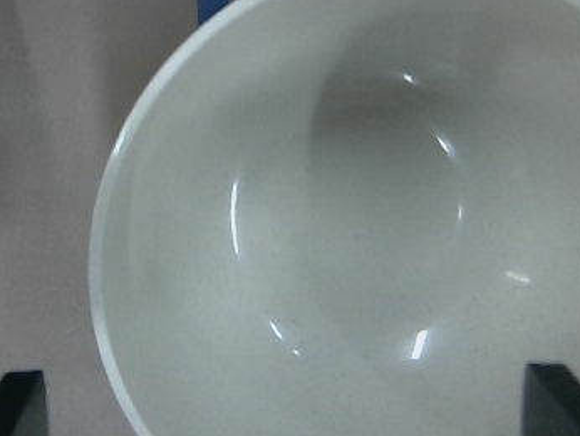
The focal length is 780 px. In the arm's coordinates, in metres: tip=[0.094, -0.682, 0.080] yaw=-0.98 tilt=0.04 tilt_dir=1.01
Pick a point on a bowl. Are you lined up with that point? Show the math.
Bowl: pixel (413, 176)
Going straight down, the gripper lands at: (264, 261)
Gap right in the picture ≈ 0.048 m
Gap up in the picture ≈ 0.027 m
Picture right, in the arm's axes = (cos(yaw), sin(yaw)) = (cos(-0.98), sin(-0.98)) = (0.557, -0.830)
Picture up, in the arm's axes = (-sin(yaw), cos(yaw)) = (0.830, 0.557)
Move = gap right * picture right + gap up * picture up = 0.048 * (0.557, -0.830) + 0.027 * (0.830, 0.557) = (0.049, -0.025) m
Target = tip + move = (0.094, -0.682) + (0.049, -0.025) = (0.143, -0.707) m
Distance to move = sqrt(0.049^2 + (-0.025)^2) = 0.055 m
Lined up (within 0.02 m)? 0.055 >= 0.02, so no
